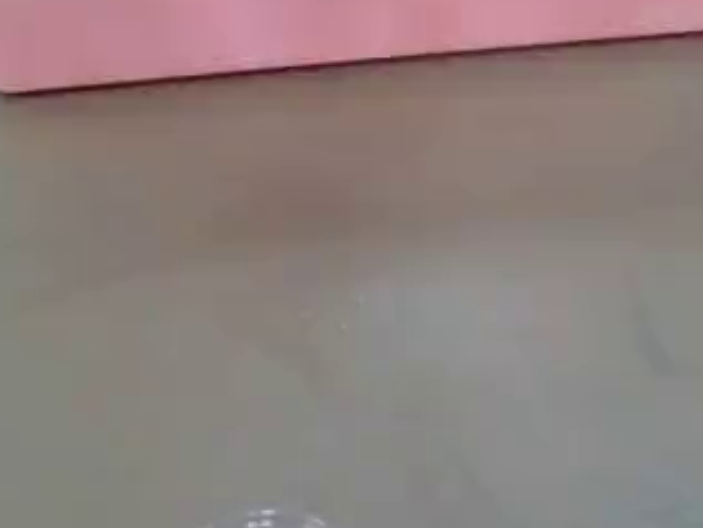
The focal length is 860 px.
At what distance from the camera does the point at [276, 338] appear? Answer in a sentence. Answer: Relative to the camera, the point at [276, 338] sits at a depth of 24.7 centimetres.
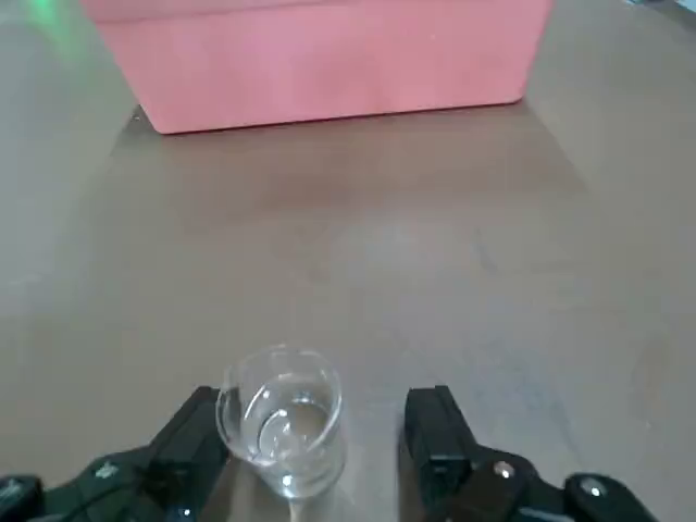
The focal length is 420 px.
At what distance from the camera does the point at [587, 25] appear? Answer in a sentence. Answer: Relative to the camera, the point at [587, 25] sits at a depth of 43.9 centimetres.
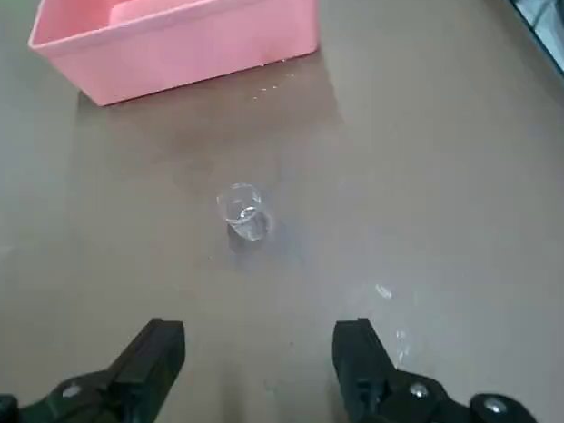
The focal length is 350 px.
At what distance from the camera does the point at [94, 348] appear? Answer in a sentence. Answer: Relative to the camera, the point at [94, 348] sits at a depth of 32.3 centimetres.
